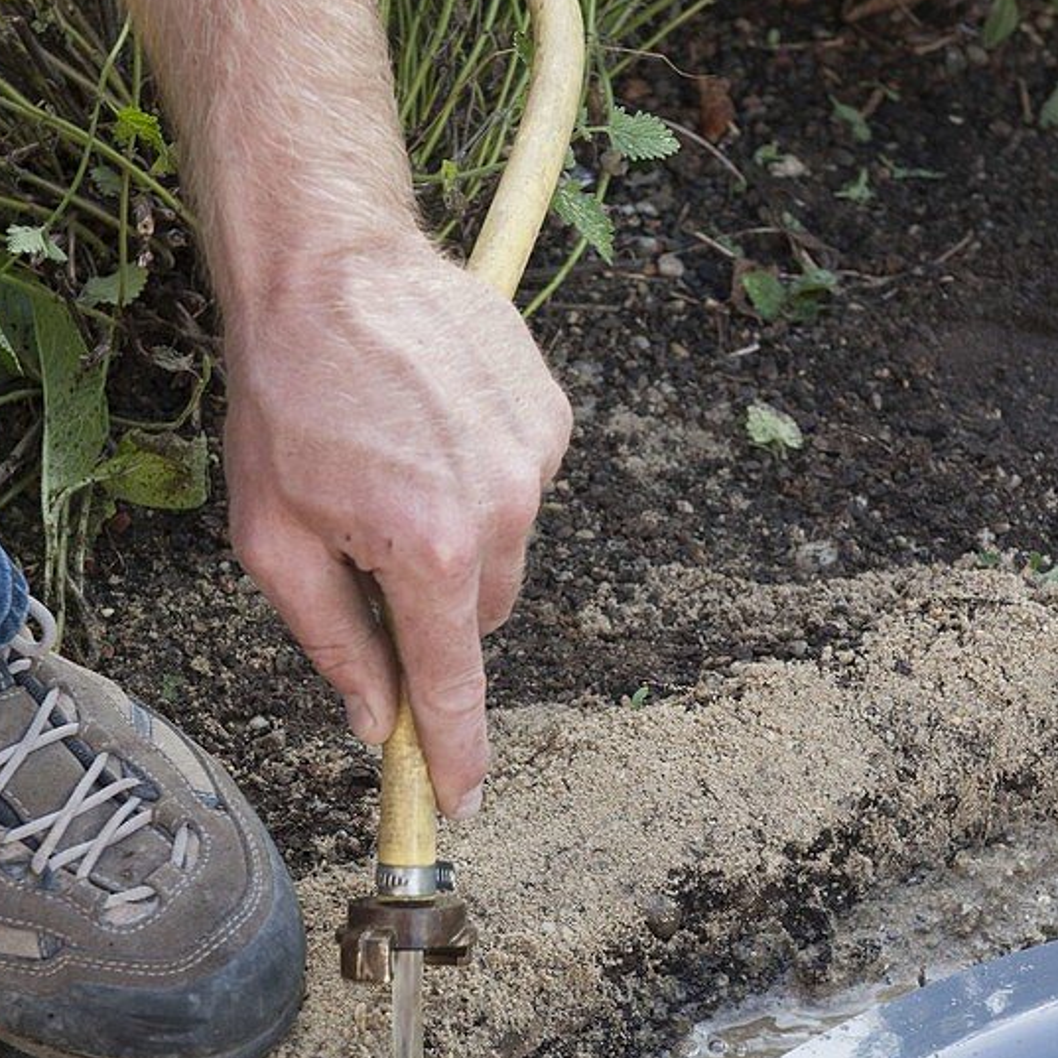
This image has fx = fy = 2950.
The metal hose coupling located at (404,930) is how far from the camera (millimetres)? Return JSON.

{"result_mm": 897}

